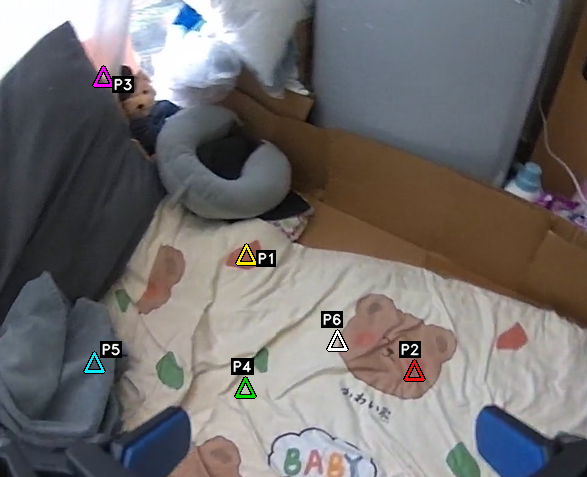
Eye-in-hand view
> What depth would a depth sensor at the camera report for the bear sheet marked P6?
Roughly 77.3 centimeters.
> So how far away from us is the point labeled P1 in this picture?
Roughly 85.8 centimeters.
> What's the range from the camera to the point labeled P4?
Roughly 71.0 centimeters.
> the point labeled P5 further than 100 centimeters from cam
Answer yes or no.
No.
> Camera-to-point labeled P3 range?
Roughly 79.0 centimeters.
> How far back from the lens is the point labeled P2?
Roughly 72.7 centimeters.
